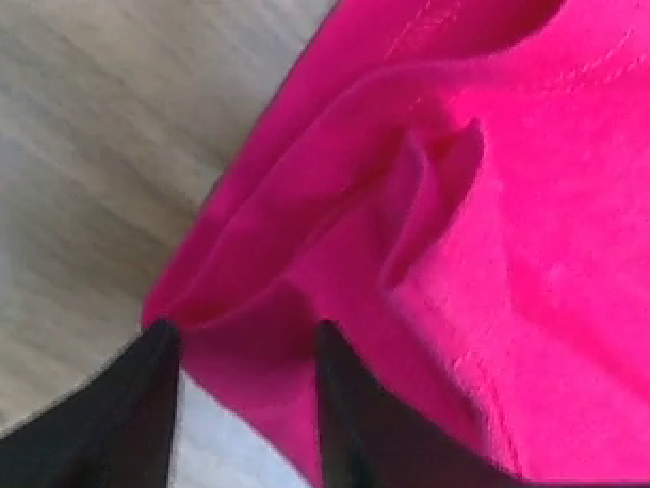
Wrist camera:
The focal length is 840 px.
Which lies at a shorter distance from the camera: the point at 94,412 or the point at 271,143?
The point at 94,412
How far away from the viewer does the point at 94,307 sit?
15.9 centimeters
Estimate the distance from the camera to the point at 529,373.
18.4 centimeters
The point at 331,226 to the point at 535,205, how far?
4.8 centimeters
What depth does the camera see the point at 535,205 at?
17.3 centimeters
What distance separates the point at 79,246 from the camera?
15.5 centimeters
